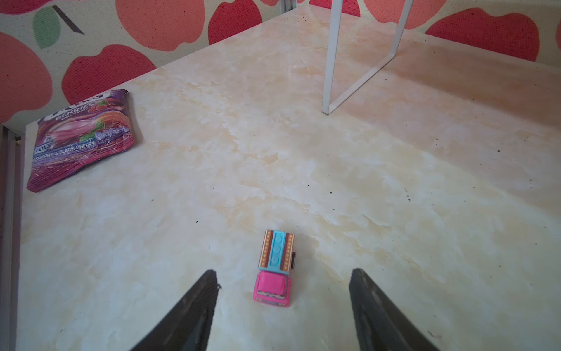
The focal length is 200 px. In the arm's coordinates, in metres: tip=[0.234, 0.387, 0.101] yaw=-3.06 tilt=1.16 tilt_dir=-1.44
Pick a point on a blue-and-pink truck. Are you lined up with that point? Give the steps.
Blue-and-pink truck: at (275, 269)
Where the gripper would land if lowered straight down: (292, 307)
Gap right in the image: about -0.010 m
Gap up in the image: about 0.020 m
Image right, in the arm's axes = (cos(yaw), sin(yaw)) = (cos(-3.06), sin(-3.06)) = (-0.997, -0.082)
Image up, in the arm's axes = (-sin(yaw), cos(yaw)) = (0.082, -0.997)
Move = gap right * image right + gap up * image up = -0.010 * (-0.997, -0.082) + 0.020 * (0.082, -0.997) = (0.012, -0.019) m
Target = tip + move = (0.234, 0.387) + (0.012, -0.019) = (0.246, 0.368) m
Length of the move = sqrt(0.012^2 + (-0.019)^2) = 0.022 m
Lined up (within 0.02 m)? 0.022 >= 0.02, so no
